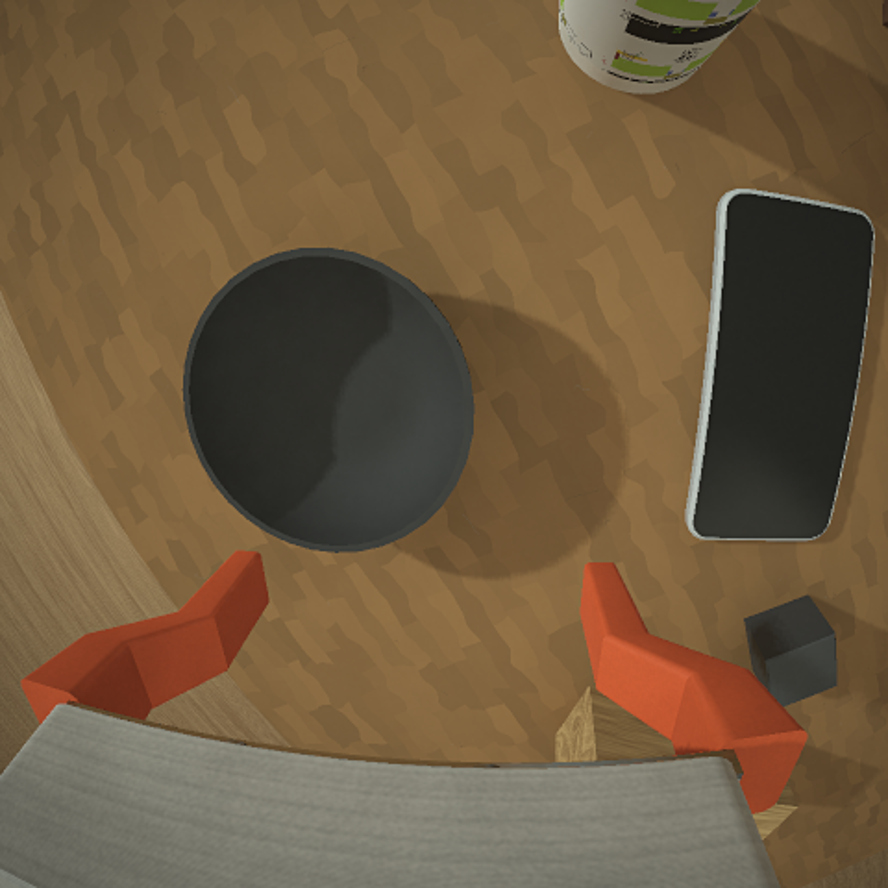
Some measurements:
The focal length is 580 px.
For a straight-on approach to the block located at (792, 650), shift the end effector 14.7 cm right and 8.1 cm down.
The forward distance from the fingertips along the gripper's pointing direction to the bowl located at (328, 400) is 10.8 cm.
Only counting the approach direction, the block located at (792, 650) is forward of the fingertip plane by 6.6 cm.
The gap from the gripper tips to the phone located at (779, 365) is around 16.3 cm.
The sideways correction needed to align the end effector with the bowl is 5.1 cm left.
